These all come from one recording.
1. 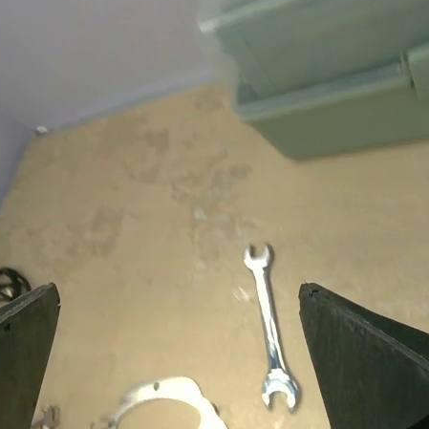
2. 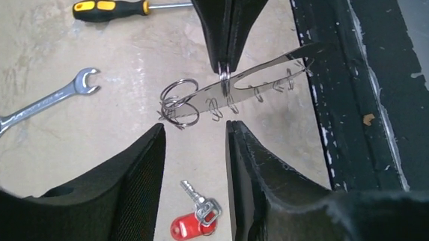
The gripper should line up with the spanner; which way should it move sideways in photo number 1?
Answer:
right
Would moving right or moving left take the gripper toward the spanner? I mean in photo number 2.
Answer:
left
